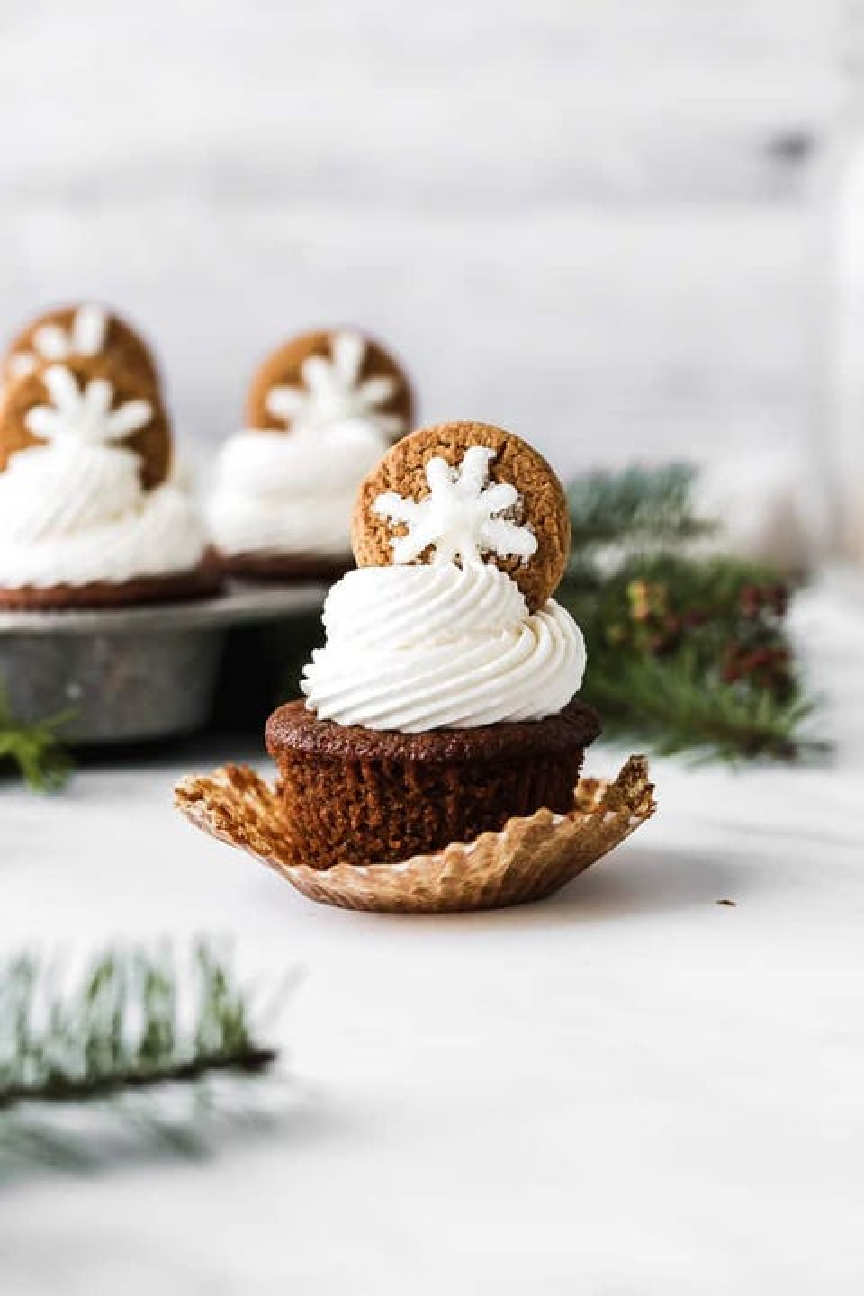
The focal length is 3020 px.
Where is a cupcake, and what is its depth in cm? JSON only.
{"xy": [440, 661], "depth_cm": 62.8}
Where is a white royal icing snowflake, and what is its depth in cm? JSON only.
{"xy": [458, 515], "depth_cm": 64.2}
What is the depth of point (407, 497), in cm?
64.6
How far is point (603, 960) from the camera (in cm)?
60.2
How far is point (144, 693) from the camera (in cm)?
80.0
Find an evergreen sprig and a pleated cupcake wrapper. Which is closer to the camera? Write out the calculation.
Evergreen sprig: pixel (681, 623), depth: about 84.4 cm
Pleated cupcake wrapper: pixel (438, 872), depth: about 61.5 cm
Comparison: 61.5 < 84.4
Answer: pleated cupcake wrapper
